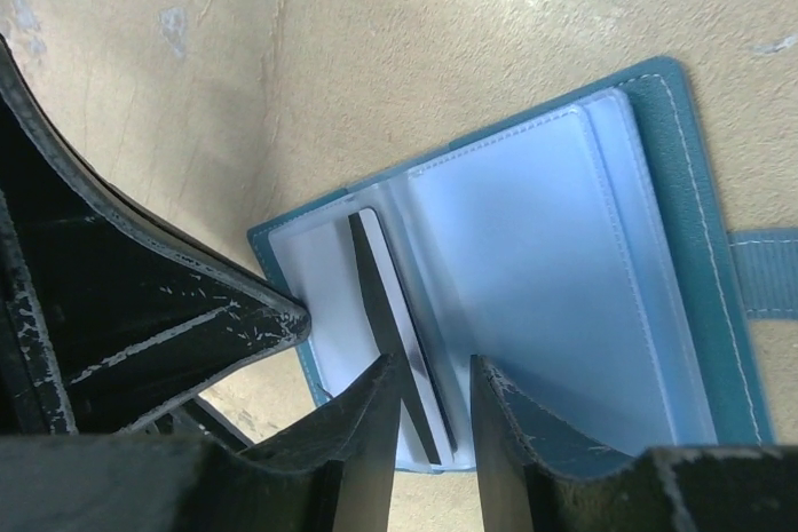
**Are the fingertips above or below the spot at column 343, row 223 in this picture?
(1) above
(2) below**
2

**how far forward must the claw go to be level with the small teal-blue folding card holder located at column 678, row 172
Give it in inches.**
0.4 in.

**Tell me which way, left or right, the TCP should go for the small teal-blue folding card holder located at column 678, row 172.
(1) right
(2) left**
1

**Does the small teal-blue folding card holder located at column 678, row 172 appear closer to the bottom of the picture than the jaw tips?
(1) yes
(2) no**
2

